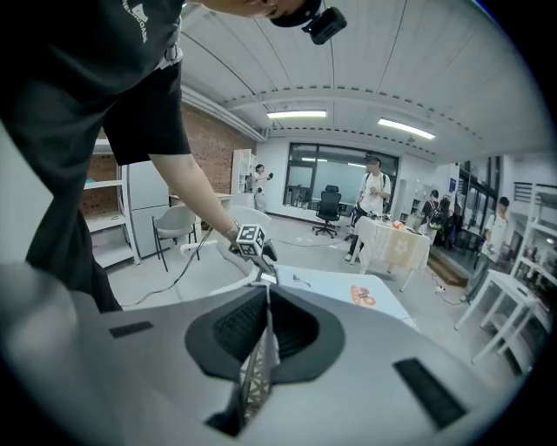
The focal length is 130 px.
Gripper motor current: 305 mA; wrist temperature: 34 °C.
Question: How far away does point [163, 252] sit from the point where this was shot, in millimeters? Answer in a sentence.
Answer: I'd say 1594 mm.

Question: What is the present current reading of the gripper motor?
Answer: The gripper motor current is 305 mA.

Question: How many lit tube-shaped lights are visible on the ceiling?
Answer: Two lights

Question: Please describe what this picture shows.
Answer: The picture shows a wide-angle view of a bright indoor room in which a person in a black T-shirt leans over and holds a device with a patterned cube, while tables, chairs, shelves and several other people are visible in the background.

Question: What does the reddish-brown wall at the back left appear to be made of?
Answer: Brick

